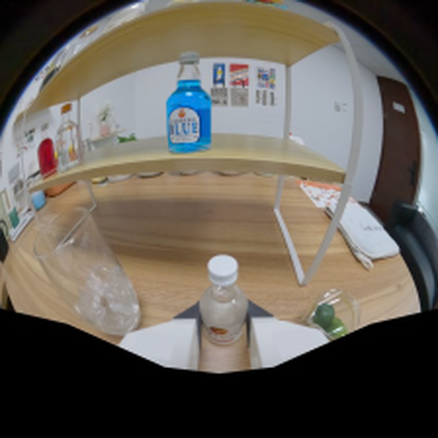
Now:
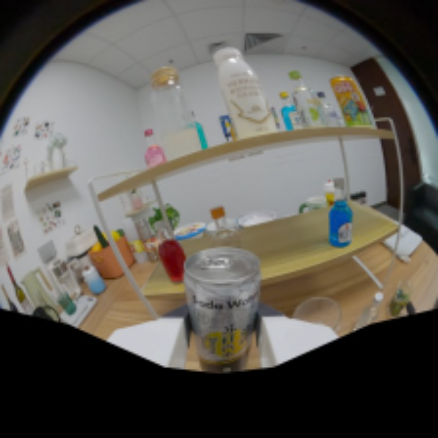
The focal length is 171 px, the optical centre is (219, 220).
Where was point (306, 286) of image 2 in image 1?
[189, 229]
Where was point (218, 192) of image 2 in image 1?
hidden
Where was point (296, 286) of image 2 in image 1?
[178, 225]
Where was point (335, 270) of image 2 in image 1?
[241, 225]
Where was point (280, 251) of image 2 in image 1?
[117, 153]
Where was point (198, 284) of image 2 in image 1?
moved
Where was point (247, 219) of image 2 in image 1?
hidden
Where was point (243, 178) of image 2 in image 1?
[221, 126]
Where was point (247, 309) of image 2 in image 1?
moved
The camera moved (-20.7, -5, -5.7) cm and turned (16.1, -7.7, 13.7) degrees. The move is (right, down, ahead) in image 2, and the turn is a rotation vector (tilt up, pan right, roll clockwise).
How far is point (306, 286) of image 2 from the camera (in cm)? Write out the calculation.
Same point in image 1: (189, 229)
Lens distortion: too large to triangulate
Depth ≈ 35.2 cm
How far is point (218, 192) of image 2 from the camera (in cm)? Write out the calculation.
Same point in image 1: hidden, so can't triangulate
Depth ≈ 203.7 cm
